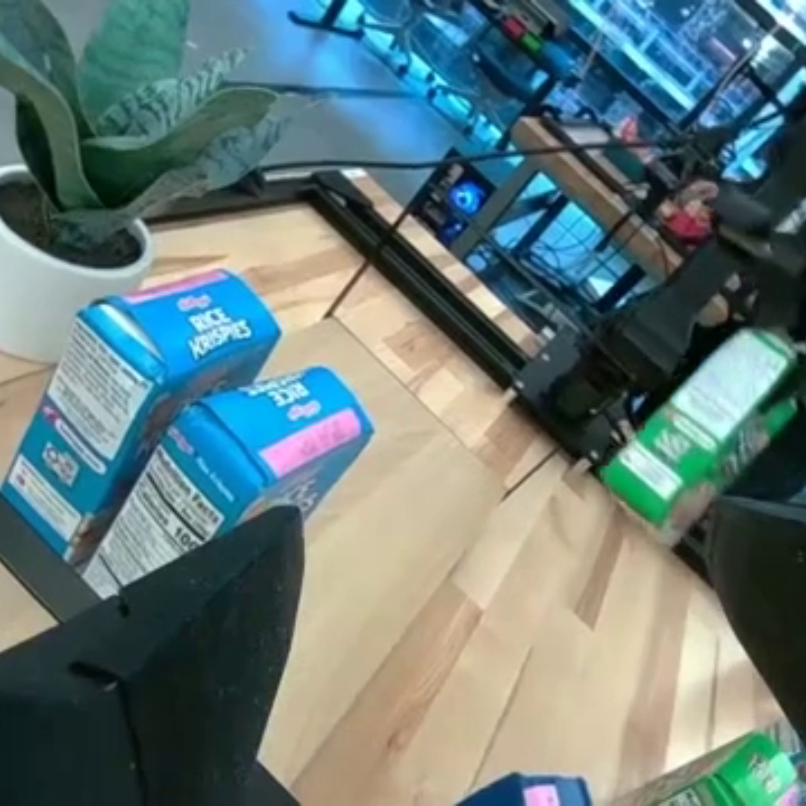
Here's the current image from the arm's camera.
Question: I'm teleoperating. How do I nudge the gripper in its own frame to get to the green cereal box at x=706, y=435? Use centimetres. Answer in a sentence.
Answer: Measured from the fingertips in the tool frame, the green cereal box at x=706, y=435 lies 13.5 cm to the right, 9.2 cm down and 26.8 cm forward.

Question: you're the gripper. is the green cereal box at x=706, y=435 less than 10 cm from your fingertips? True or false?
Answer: false

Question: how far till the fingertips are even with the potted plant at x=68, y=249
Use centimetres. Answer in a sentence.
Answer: The approach-axis offset between the TCP and the potted plant at x=68, y=249 is 31.9 cm.

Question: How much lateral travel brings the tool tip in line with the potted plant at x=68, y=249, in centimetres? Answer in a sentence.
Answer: Compared with the fingertips, the potted plant at x=68, y=249 sits off to the side by 22.1 cm to the left.

